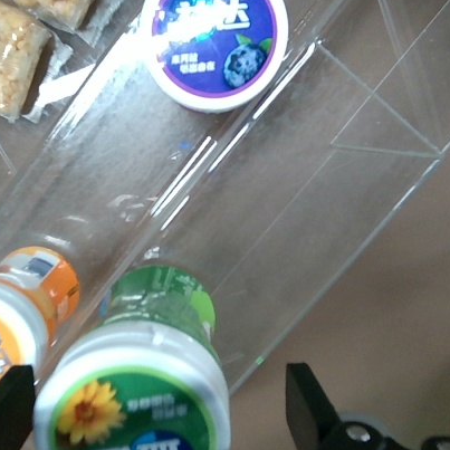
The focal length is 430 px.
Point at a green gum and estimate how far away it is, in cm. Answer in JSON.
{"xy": [133, 413], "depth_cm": 11.5}
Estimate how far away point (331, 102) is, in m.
0.182
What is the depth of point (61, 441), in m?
0.117
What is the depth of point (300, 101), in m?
0.183
